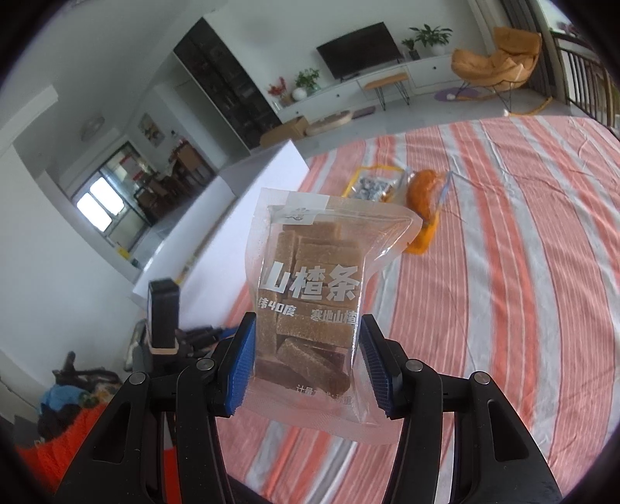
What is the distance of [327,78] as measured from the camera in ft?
7.628

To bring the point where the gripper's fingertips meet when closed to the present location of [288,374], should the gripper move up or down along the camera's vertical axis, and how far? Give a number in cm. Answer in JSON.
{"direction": "down", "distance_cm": 2.4}

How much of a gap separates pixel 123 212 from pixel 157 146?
1572 millimetres

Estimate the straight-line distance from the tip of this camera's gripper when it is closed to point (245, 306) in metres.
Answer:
0.283

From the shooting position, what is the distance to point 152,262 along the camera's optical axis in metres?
0.534

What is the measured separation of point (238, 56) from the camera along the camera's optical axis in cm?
219.8

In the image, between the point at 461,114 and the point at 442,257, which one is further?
the point at 461,114

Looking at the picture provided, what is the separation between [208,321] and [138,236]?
5.023 meters

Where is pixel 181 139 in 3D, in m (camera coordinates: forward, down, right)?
(3.742, -2.251, -2.402)

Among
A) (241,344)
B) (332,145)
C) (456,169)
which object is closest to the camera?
(241,344)

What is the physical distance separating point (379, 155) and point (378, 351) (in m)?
0.495

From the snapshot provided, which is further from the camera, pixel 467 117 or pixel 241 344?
pixel 467 117

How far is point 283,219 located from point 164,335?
16.5 cm

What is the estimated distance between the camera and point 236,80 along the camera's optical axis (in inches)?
99.35

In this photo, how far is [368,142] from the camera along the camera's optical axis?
54.7 cm

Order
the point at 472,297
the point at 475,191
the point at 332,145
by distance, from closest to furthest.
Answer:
the point at 472,297 < the point at 475,191 < the point at 332,145

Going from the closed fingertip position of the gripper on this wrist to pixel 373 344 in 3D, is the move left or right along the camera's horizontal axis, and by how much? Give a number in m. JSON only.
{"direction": "right", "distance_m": 0.026}

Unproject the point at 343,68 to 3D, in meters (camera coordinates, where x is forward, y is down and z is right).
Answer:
(2.152, -2.212, 0.428)

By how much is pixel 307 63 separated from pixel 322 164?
268.0cm

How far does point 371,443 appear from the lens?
16.6 cm

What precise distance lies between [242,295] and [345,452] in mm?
311

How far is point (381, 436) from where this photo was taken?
0.165 meters

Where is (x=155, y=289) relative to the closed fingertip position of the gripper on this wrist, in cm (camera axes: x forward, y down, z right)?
(6.6, -0.5, -14.6)

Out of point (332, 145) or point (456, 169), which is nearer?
point (456, 169)

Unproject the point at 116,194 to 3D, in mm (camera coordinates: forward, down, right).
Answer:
(3733, -1311, -4016)

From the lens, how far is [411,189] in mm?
336

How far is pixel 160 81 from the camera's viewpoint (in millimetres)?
2899
